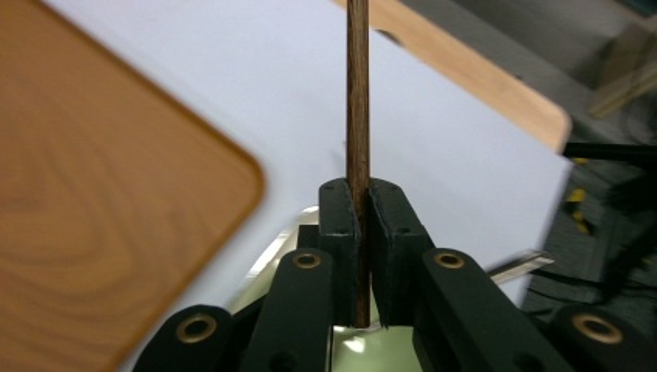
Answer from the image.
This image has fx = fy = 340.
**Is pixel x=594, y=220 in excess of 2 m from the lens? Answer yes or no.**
No.

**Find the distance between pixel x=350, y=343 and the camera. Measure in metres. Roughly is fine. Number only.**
0.24

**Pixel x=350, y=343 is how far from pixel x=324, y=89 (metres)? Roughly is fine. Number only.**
0.24

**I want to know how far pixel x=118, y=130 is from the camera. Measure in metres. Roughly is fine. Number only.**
0.28

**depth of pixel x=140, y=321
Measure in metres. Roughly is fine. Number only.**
0.23

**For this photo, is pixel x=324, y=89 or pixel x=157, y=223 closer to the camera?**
pixel x=157, y=223

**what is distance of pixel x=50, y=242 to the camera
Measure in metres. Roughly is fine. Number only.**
0.24

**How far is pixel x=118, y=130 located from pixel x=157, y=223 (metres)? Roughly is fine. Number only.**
0.09

